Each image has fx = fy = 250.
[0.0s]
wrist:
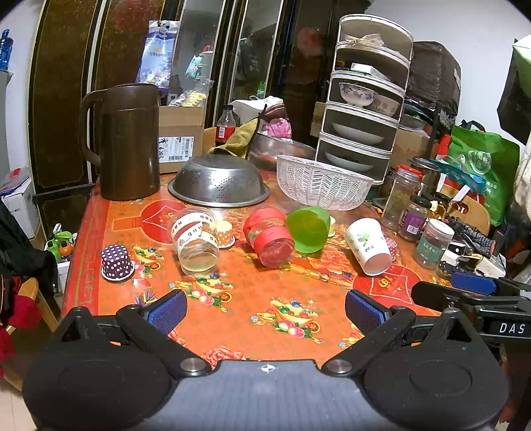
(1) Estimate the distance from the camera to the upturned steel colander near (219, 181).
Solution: 0.514 metres
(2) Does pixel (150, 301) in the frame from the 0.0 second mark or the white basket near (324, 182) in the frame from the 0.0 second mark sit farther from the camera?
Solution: the white basket near (324, 182) in the frame from the 0.0 second mark
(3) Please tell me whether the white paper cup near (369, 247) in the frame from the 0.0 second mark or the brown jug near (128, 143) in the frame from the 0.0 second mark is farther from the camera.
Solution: the brown jug
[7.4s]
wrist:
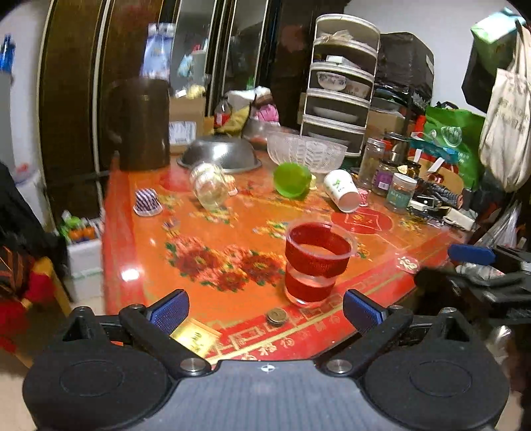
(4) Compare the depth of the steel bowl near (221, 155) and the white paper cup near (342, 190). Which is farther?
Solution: the steel bowl
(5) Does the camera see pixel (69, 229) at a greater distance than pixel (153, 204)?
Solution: yes
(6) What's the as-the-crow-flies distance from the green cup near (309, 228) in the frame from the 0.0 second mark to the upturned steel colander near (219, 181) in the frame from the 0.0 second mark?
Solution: 0.235 metres
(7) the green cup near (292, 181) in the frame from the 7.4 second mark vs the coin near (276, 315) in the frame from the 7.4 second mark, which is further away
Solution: the green cup
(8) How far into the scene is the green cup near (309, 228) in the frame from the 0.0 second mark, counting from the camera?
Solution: 0.387 metres
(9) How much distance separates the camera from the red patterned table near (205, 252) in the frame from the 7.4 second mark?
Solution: 0.321 metres
